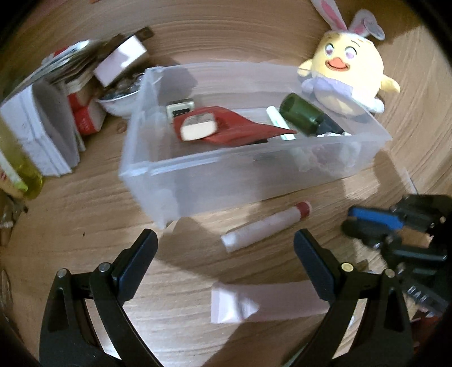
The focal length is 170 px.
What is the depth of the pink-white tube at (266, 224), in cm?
13.2
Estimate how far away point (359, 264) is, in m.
0.120
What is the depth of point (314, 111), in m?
0.192
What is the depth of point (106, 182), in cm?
15.8
